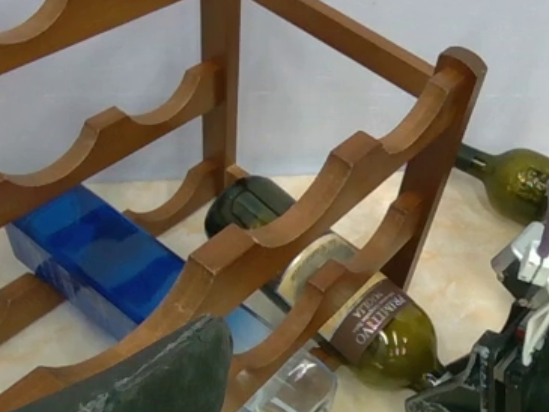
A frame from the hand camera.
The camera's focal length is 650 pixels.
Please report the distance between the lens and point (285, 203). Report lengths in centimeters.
The camera is 55.6 centimeters from point (285, 203).
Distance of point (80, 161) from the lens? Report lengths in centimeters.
Close to 50.7 centimeters.
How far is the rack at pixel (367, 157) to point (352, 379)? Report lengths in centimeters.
It comes to 26.0 centimeters.
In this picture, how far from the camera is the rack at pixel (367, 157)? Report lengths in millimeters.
About 343 millimeters from the camera.
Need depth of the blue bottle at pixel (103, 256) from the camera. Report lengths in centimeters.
Somewhere near 51.2 centimeters.
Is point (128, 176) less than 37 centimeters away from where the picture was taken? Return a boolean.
false
